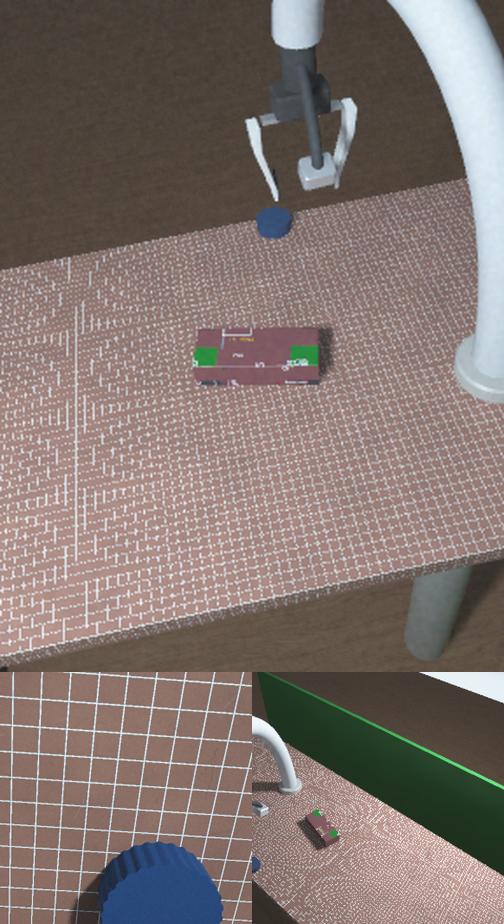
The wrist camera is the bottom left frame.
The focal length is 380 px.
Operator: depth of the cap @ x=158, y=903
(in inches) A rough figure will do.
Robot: Around 6in.
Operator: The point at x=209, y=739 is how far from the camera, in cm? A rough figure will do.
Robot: Around 15cm.
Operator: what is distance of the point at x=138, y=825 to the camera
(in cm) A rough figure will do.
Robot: Around 16cm.
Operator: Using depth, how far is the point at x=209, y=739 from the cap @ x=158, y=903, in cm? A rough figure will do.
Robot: Around 7cm.
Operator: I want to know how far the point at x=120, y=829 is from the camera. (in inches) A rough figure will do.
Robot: Around 6in.
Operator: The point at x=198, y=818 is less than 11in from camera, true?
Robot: Yes.
